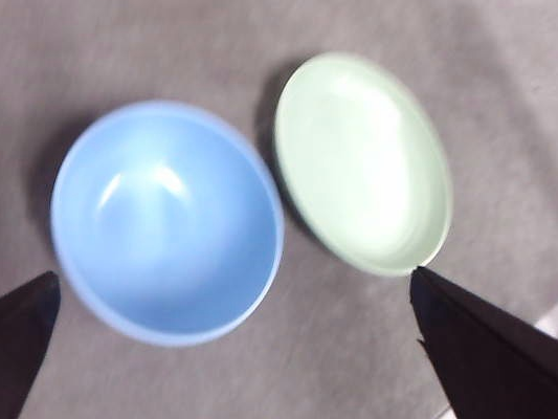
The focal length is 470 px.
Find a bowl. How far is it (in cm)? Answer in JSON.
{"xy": [165, 220], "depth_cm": 31.3}
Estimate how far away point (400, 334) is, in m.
0.394
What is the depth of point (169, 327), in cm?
25.8
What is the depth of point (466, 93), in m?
0.576
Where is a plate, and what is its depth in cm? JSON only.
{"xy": [363, 162], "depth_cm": 43.0}
